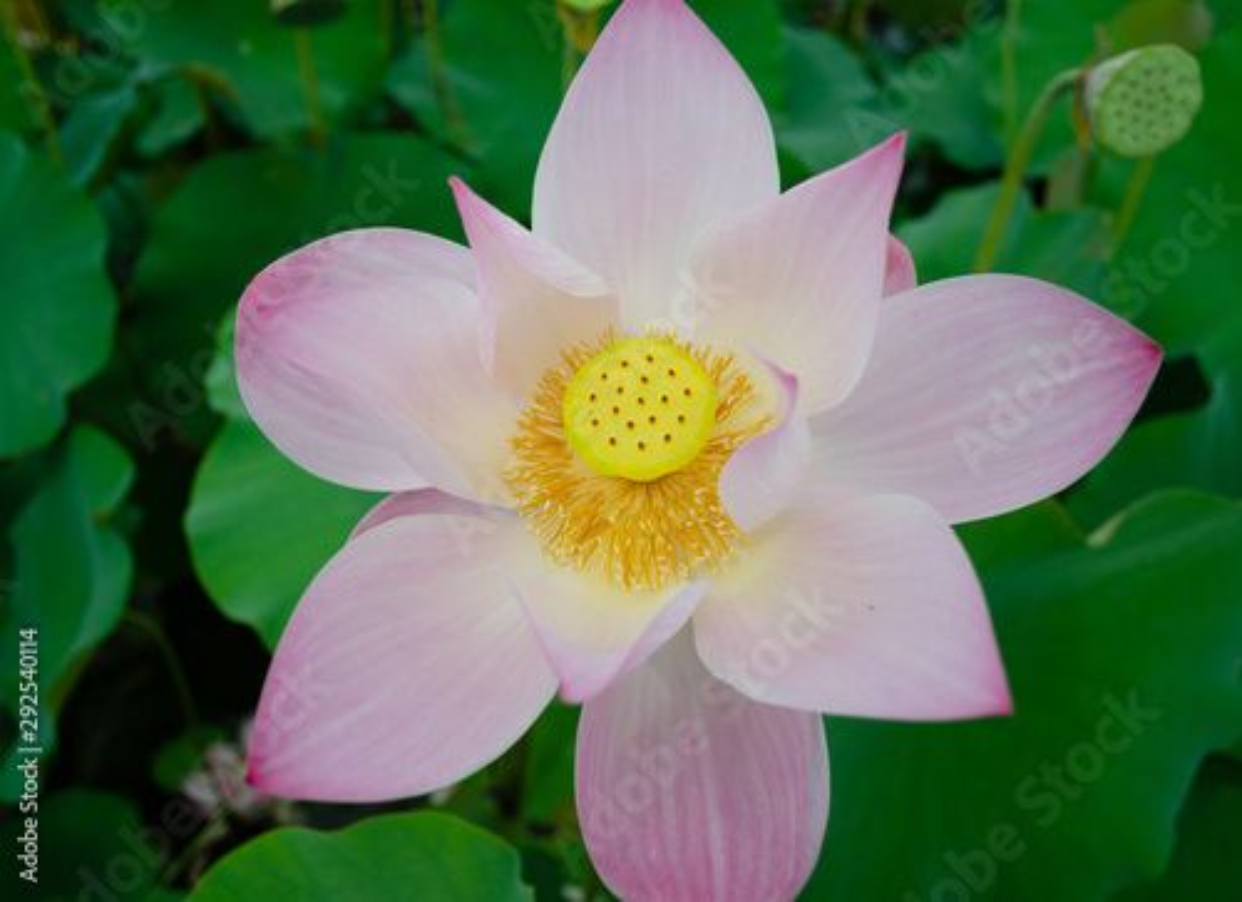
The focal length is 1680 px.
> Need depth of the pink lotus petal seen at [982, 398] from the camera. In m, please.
Looks like 0.362 m.
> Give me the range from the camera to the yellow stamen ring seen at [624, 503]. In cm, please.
Its depth is about 39.8 cm.
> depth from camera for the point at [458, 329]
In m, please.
Around 0.377 m.
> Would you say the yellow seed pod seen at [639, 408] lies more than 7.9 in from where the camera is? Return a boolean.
true
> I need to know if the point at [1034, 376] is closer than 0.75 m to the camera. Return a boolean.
true
